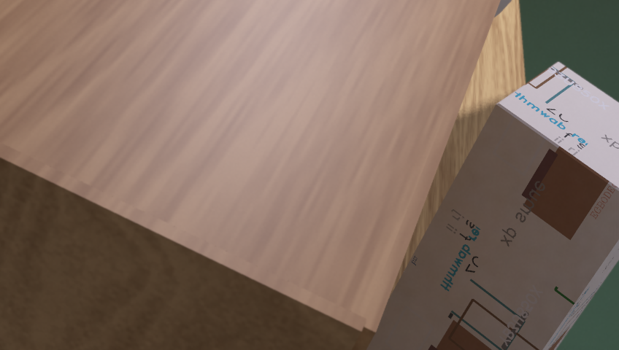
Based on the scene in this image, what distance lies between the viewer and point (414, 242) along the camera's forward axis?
0.747 metres

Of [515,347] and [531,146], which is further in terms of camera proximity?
[515,347]

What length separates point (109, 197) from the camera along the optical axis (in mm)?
309

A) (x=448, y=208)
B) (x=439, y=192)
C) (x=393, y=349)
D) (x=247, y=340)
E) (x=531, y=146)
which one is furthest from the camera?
(x=439, y=192)

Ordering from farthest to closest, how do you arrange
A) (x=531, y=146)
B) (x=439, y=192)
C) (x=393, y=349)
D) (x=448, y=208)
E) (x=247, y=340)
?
1. (x=439, y=192)
2. (x=393, y=349)
3. (x=448, y=208)
4. (x=531, y=146)
5. (x=247, y=340)

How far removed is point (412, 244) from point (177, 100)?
0.412 m

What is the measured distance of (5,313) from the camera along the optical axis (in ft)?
1.108

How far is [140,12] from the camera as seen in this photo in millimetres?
378

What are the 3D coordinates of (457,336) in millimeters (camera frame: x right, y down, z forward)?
(71, 78, 584)

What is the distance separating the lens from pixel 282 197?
33.4 centimetres

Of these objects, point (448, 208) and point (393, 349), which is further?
point (393, 349)

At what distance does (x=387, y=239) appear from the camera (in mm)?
335

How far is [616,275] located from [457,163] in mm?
1345

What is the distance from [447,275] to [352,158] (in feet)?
0.748

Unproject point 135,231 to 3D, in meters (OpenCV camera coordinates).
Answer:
(-0.044, 0.014, 0.307)

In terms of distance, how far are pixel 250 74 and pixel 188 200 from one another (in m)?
0.067

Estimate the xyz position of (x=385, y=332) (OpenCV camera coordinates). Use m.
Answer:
(0.038, 0.080, 0.610)

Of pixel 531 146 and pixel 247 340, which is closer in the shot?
pixel 247 340

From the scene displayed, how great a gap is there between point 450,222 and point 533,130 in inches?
2.64

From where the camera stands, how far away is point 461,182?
55.0 centimetres

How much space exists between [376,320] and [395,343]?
0.997 ft

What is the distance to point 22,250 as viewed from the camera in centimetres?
32.3

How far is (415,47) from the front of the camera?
1.378 ft
